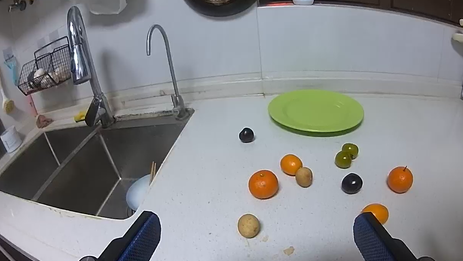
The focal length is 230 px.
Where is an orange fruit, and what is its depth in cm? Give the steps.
Position in the image: (262, 183)
Edges: (248, 184), (278, 184)
Apparent span = 278 - 248 = 30 px
Physical span ~ 4.1 cm
Depth = focal length * physical span / apparent span = 230 * 4.1 / 30 = 31.4 cm
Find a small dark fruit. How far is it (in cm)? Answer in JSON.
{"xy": [351, 184], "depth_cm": 30.6}
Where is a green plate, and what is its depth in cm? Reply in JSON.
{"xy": [309, 110], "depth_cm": 53.8}
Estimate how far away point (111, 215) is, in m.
0.574
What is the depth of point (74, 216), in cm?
30.2
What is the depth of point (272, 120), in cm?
51.9
